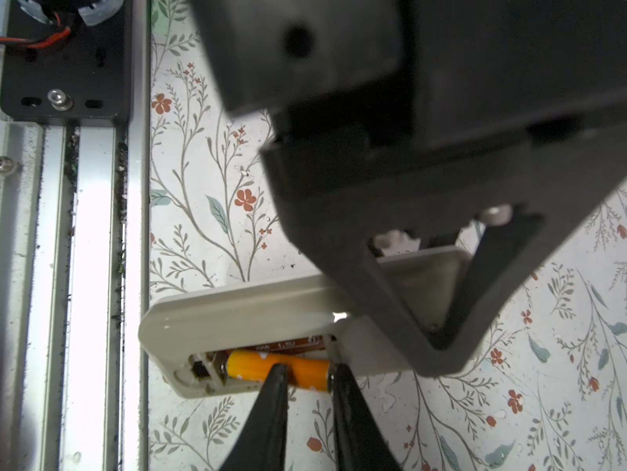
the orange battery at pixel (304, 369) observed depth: 0.097 meters
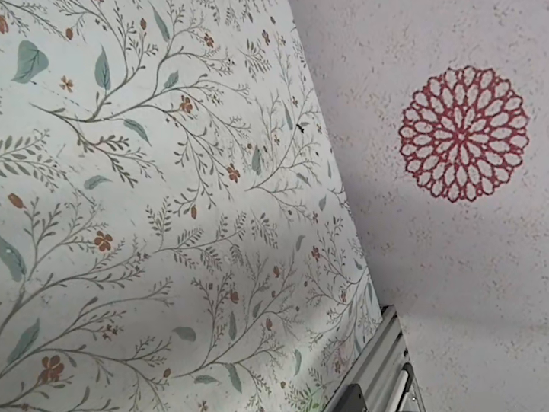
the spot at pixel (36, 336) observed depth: 0.294 meters
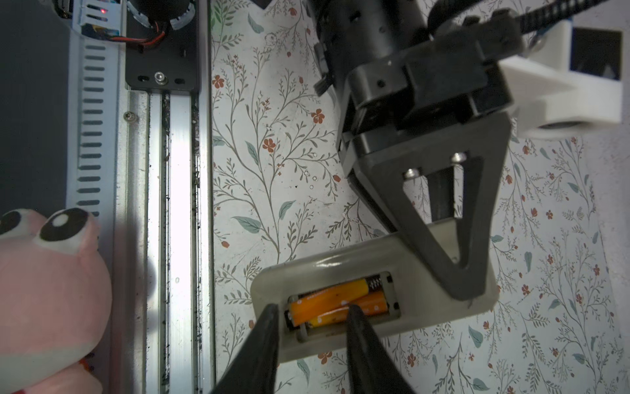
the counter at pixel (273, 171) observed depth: 0.272 meters
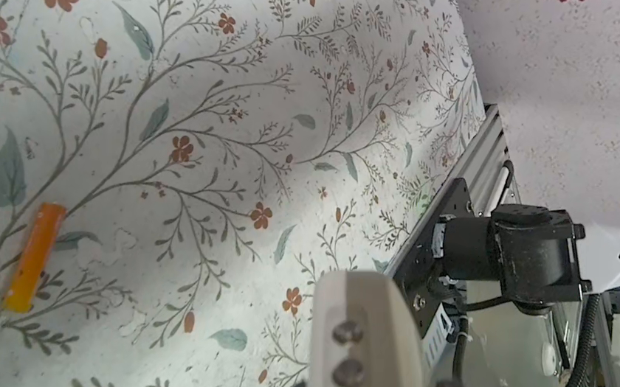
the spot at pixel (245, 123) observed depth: 0.341 meters
